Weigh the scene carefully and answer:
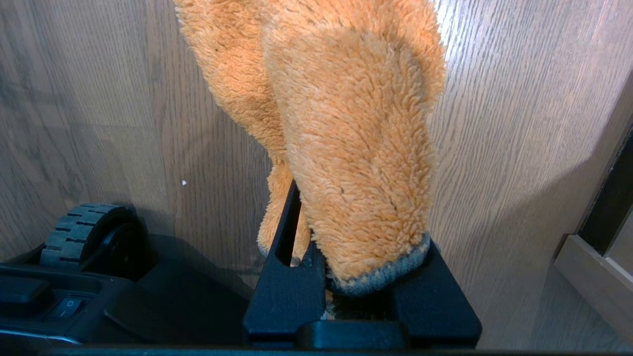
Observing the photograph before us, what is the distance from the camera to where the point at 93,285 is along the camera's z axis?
34.5cm

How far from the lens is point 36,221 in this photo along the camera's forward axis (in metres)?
0.523

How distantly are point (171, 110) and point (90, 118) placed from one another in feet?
0.390

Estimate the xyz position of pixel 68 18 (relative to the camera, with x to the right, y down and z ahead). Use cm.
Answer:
(-29.6, -19.5, 37.9)

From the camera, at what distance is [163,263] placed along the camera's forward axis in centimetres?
51.1

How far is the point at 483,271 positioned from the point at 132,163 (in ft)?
1.740

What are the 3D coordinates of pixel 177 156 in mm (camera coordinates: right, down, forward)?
(-195, -34, 447)

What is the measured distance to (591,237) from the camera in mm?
387

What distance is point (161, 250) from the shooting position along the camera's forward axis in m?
0.520

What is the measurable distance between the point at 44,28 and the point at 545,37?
573mm

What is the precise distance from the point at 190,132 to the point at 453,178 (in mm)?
353

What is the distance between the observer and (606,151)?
1.201 feet

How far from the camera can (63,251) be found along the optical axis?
0.387 metres

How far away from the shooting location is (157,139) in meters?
0.438
